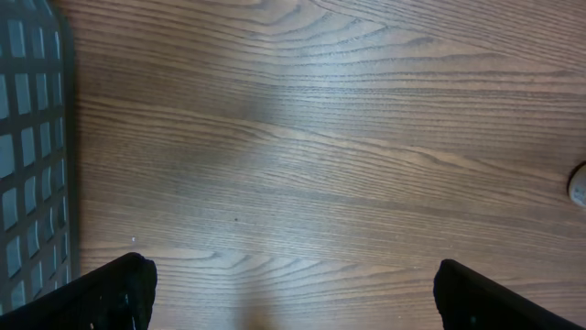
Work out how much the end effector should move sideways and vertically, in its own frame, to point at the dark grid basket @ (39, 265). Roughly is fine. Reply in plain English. To center the dark grid basket @ (39, 265) on the tool axis, the gripper moves 20 centimetres to the left and 10 centimetres down.
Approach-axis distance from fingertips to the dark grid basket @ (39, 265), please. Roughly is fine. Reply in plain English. The remaining forward travel before the fingers are even with the dark grid basket @ (39, 265) is 11 centimetres.
